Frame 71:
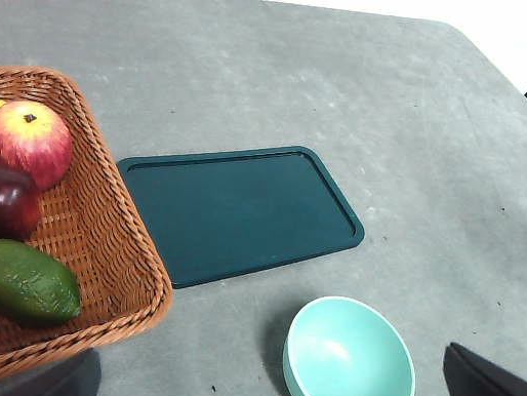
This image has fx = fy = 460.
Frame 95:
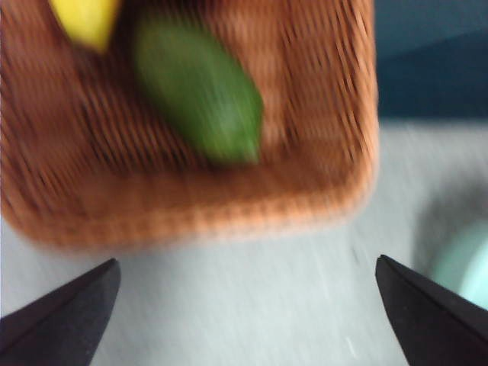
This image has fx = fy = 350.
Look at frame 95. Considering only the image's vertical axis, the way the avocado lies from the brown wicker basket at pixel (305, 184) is up.
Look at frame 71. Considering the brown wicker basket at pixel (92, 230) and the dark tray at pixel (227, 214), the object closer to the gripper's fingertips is the brown wicker basket.
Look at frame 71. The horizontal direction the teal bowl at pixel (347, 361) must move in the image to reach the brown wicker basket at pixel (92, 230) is left.
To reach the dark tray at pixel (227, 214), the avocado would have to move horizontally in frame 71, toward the right.
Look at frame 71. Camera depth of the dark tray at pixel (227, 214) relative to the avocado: farther.
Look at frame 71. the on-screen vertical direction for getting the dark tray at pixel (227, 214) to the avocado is down
